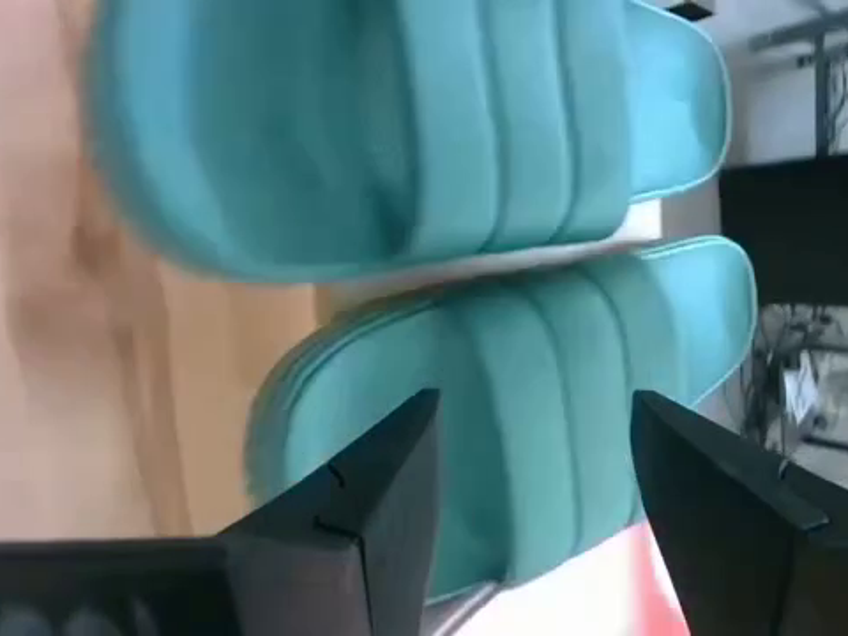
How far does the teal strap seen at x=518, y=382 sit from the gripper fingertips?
5.4 cm
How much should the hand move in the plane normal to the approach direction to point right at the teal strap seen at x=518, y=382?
left by 0.5 cm, then down by 2.0 cm
